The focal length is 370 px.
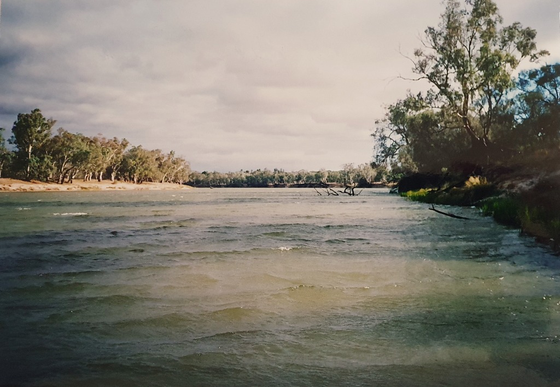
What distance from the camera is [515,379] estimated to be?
4156 mm

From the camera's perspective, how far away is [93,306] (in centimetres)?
704

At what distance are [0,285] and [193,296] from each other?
4689 millimetres

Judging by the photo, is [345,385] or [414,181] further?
[414,181]

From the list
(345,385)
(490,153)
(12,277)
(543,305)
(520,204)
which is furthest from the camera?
(490,153)

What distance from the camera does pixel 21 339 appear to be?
5.32 meters

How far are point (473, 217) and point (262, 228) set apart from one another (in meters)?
14.2

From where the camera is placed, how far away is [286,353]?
16.1 feet

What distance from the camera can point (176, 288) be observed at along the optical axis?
27.1 ft

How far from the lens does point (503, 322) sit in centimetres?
604

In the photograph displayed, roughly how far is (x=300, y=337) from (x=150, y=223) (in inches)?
797

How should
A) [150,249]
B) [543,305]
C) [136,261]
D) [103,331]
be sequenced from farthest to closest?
[150,249], [136,261], [543,305], [103,331]

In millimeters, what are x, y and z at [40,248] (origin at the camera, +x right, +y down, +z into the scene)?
(-8934, 2042, 13797)

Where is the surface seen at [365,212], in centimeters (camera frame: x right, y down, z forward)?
(750, 163, 3238)

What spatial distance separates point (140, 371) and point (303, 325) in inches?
103

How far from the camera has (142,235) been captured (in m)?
17.8

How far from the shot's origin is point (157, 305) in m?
7.07

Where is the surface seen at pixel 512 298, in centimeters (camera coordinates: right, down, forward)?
(459, 208, 731)

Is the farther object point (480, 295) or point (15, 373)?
point (480, 295)

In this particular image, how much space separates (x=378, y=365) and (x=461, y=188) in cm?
3507

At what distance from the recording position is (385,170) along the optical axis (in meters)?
69.9

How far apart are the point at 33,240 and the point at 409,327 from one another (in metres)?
16.1

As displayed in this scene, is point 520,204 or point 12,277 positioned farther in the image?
point 520,204
